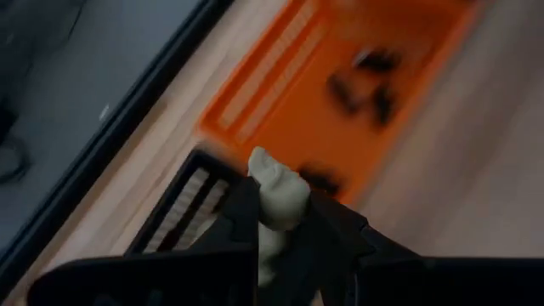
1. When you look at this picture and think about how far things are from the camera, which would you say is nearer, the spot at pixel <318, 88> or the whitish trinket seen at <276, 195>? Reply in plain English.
Looking at the spot at pixel <318, 88> and the whitish trinket seen at <276, 195>, what sits nearer the lens is the whitish trinket seen at <276, 195>.
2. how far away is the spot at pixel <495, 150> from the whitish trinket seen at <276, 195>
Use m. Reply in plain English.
The direct distance between the whitish trinket seen at <276, 195> and the spot at pixel <495, 150> works out to 0.167m.
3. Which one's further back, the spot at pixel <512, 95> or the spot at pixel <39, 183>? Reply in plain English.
Depth comparison of the spot at pixel <512, 95> and the spot at pixel <39, 183>: the farther is the spot at pixel <39, 183>.
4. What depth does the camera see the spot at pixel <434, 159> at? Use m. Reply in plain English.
Seen from the camera, the spot at pixel <434, 159> lies at a depth of 0.188m.
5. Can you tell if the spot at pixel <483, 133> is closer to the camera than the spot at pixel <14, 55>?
yes
